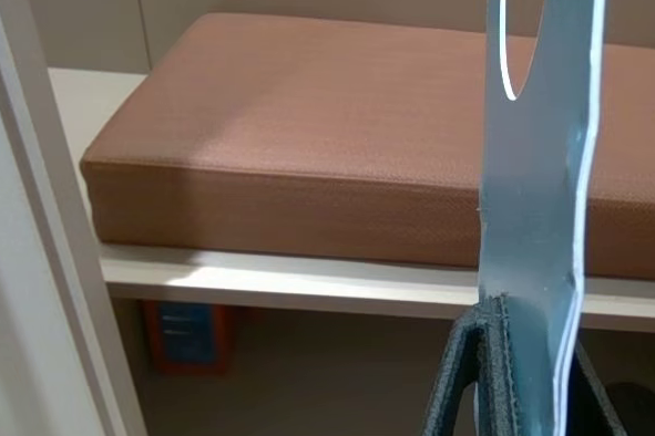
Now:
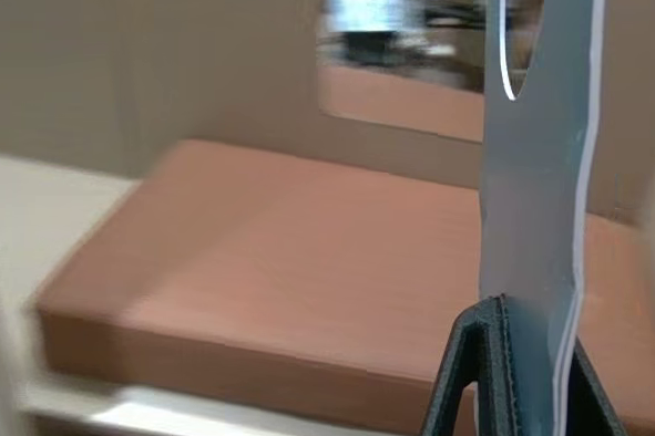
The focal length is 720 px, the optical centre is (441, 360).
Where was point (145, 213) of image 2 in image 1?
[183, 76]
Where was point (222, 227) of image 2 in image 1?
[276, 80]
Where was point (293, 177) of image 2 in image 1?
[336, 36]
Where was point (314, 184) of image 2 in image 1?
[361, 41]
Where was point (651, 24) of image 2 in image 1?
out of view
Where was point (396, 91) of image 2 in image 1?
out of view
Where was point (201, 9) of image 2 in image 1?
out of view
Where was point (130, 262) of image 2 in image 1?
[185, 114]
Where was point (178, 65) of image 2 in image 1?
out of view
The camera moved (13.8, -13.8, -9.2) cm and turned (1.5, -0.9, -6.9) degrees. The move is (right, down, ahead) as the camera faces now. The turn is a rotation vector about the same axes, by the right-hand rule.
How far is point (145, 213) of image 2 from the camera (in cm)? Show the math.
Same point in image 1: (183, 76)
Lens distortion: small
With the camera's turn undone = (183, 76) rotated by (-1.5, 0.9, 6.9) degrees = (232, 71)
Shift in y = 71 - 213 = -142 px
Pixels from centre = 71 - 360 = -289 px
Depth = (focal length × move down - pixels from centre × move ahead) / shift = (720 × (-13.8) - (-289) × (-9.2)) / (-142) = (-9936 - 2658.8) / (-142) = -12594.8 / (-142) = 88.7 cm
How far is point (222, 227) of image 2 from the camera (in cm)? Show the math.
Same point in image 1: (276, 80)
Lens distortion: small
With the camera's turn undone = (276, 80) rotated by (-1.5, 0.9, 6.9) degrees = (323, 85)
Shift in y = 85 - 227 = -142 px
Pixels from centre = 85 - 360 = -275 px
Depth = (focal length × move down - pixels from centre × move ahead) / shift = (720 × (-13.8) - (-275) × (-9.2)) / (-142) = (-9936 - 2530) / (-142) = -12466 / (-142) = 87.8 cm
